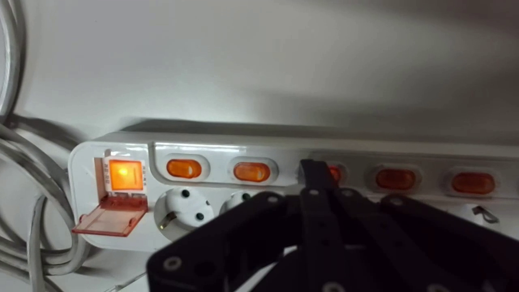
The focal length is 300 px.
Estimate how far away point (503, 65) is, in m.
0.188
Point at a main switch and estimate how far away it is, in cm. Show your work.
Position in the image: (126, 174)
Opposite edges: (108, 175), (142, 174)
Span in the image = √((142 − 108)² + (175 − 174)²) = 34 px
Real span ≈ 2.3 cm
Distance = focal length × real span ÷ span in the image = 300 × 2.3 ÷ 34 = 20.3 cm
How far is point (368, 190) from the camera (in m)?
0.176
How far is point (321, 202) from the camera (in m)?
0.120
